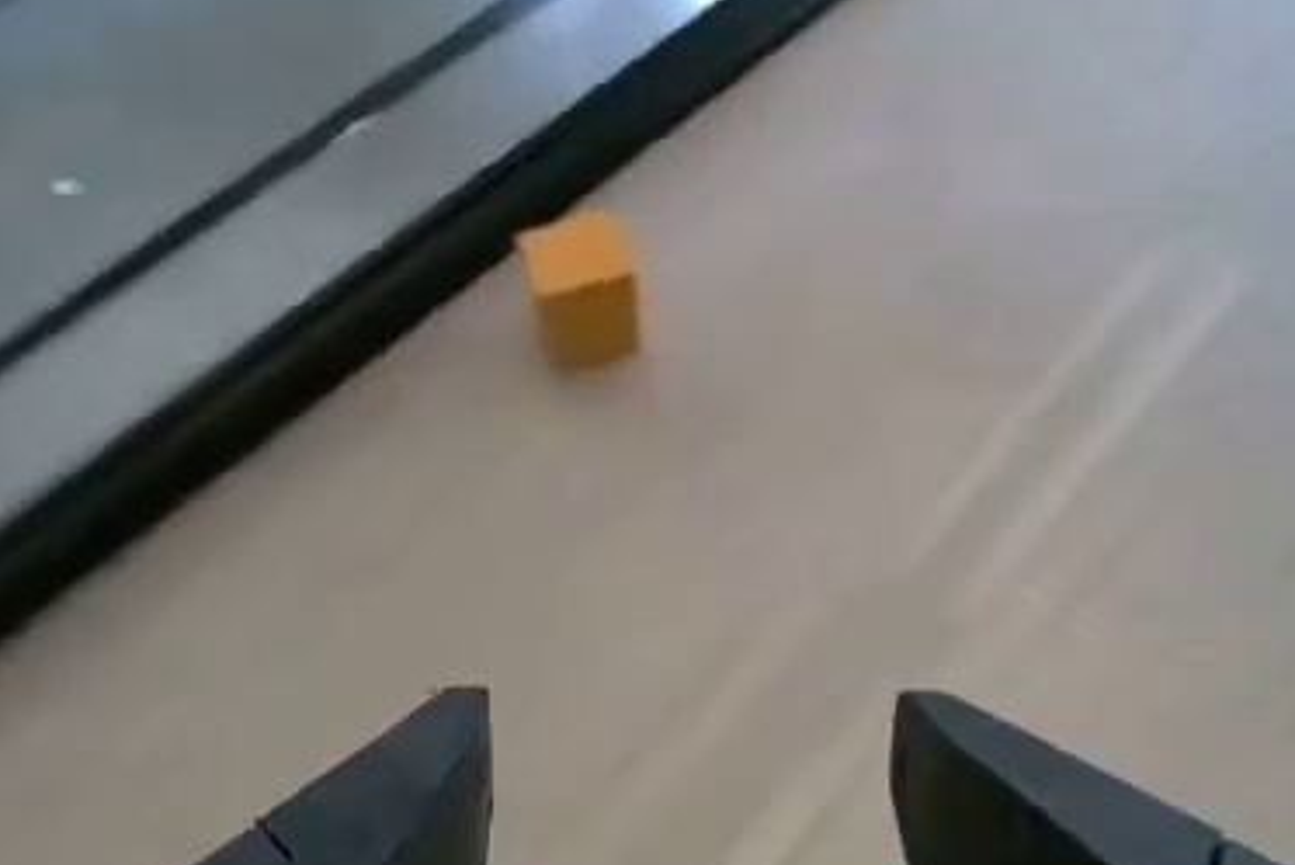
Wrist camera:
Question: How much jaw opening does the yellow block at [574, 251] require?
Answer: 29mm

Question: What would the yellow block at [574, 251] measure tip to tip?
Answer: 43mm

